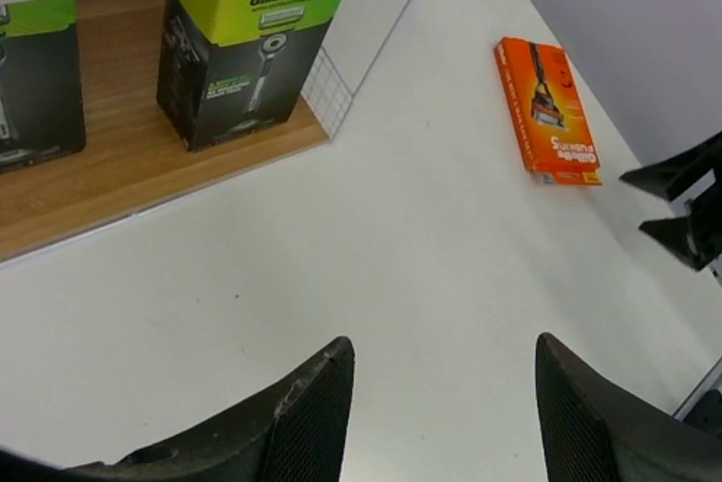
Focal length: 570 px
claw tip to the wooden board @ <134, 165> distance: 15.6 inches
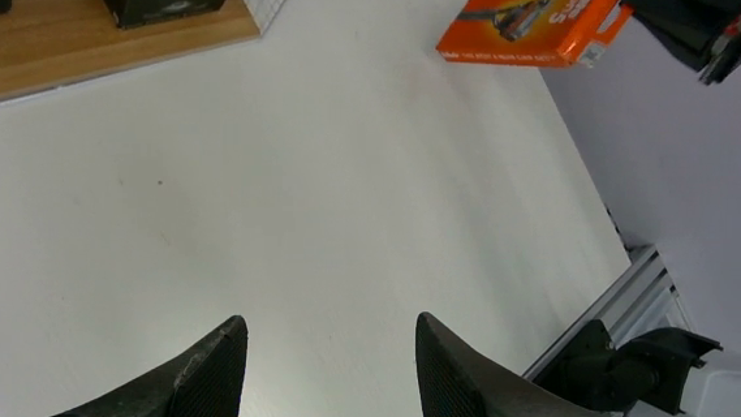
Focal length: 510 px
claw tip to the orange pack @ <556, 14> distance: 16.8 inches
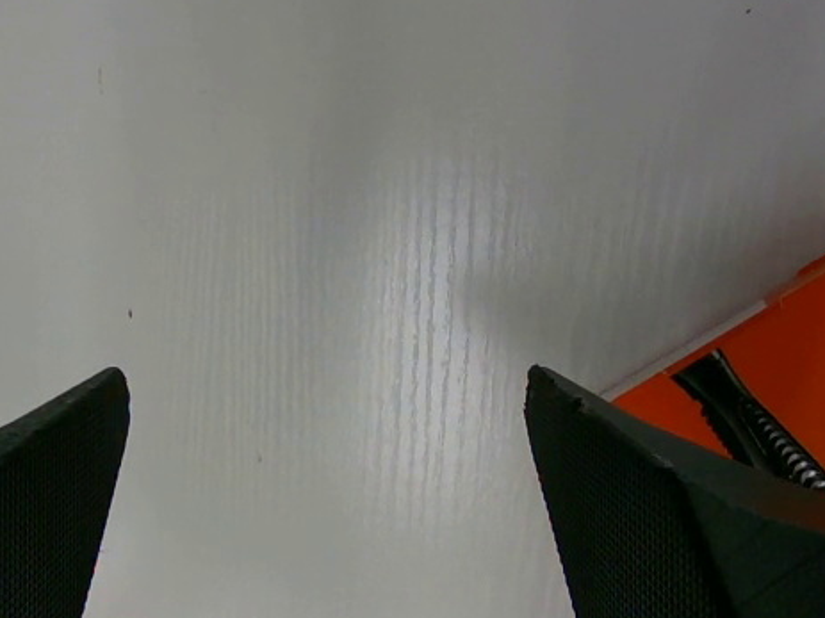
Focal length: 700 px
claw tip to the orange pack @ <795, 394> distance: 4.3 inches
